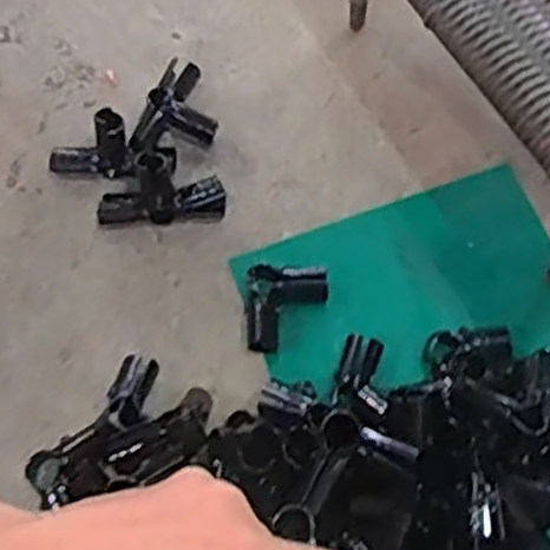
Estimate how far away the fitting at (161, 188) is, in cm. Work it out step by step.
Edges: (99, 203), (227, 199)
Actual size ≈ 13.0 cm
Size in the image = √((227 - 99)² + (203 - 199)²) = 128 px
Focal length ≈ 870 px
Distance from the camera = focal length × actual size / size in the image = 870 × 13.0 / 128 = 88.4 cm
